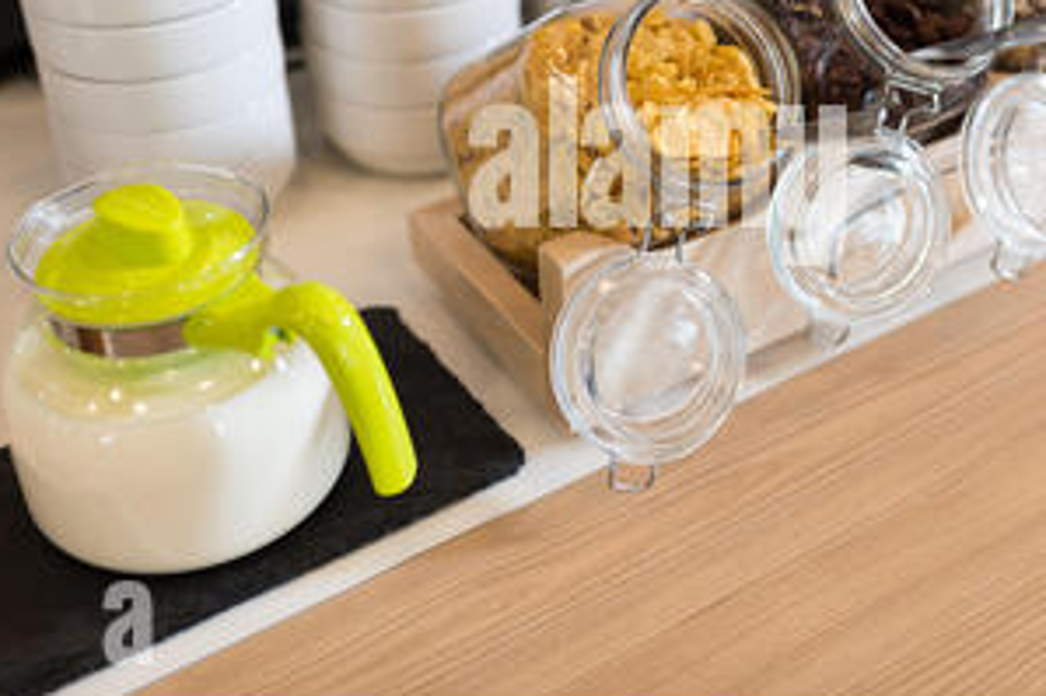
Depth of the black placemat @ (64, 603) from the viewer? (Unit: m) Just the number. 0.980
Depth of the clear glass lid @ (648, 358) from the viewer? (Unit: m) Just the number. 1.059
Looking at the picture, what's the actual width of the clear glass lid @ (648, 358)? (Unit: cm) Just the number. 8.7
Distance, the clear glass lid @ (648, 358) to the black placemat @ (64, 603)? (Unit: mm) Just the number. 276
